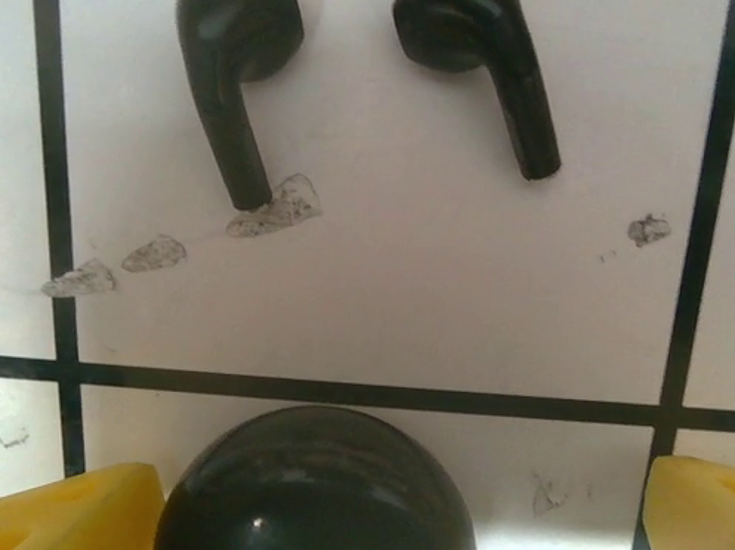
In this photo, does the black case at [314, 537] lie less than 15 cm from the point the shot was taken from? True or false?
True
